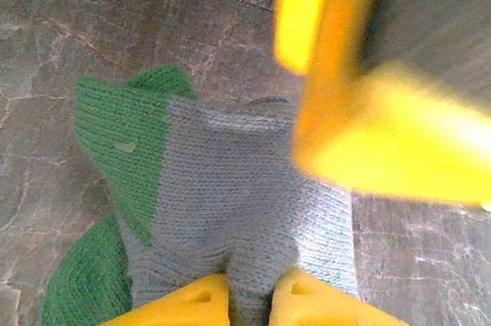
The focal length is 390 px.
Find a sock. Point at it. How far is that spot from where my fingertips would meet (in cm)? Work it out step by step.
Where the fingertips would meet: pixel (254, 293), depth ≈ 9.4 cm
Sock: pixel (212, 198), depth ≈ 8.7 cm
Forward = object depth − fingertip depth = 8.7 − 9.4 = -0.7 cm
Right of the fingertips ≈ -1.0 cm
Down from the fingertips ≈ -2.4 cm
Straight-line distance = √(forward² + right² + down²) = √((-0.7)² + (-1.0)² + (-2.4)²) = 2.7 cm
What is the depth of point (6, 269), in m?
0.106
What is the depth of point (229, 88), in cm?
15.5
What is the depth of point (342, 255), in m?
0.096
